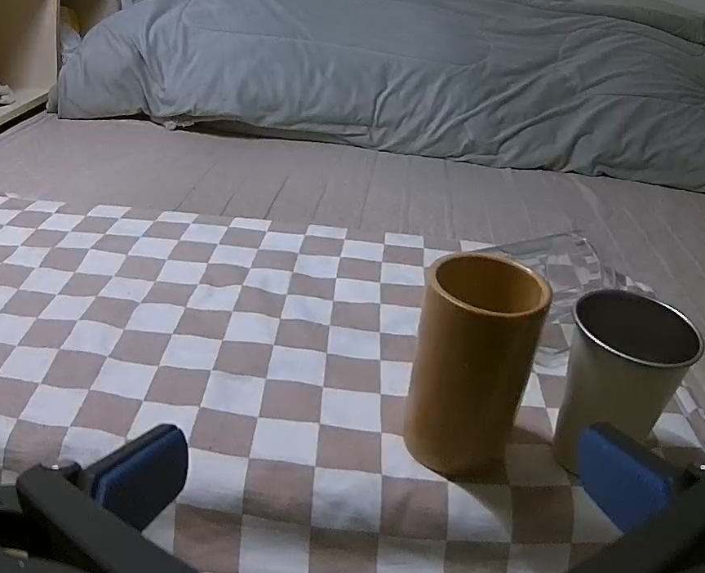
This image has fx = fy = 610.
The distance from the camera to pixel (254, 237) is 23.6 inches.
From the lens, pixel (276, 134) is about 44.7 inches away.
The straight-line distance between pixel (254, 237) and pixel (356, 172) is 18.1 inches.
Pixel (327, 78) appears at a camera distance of 43.6 inches.
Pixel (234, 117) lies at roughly 43.6 inches from the camera.
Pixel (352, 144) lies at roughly 45.2 inches from the camera.
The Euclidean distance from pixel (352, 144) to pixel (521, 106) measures 13.6 inches.
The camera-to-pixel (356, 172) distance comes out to 40.3 inches.
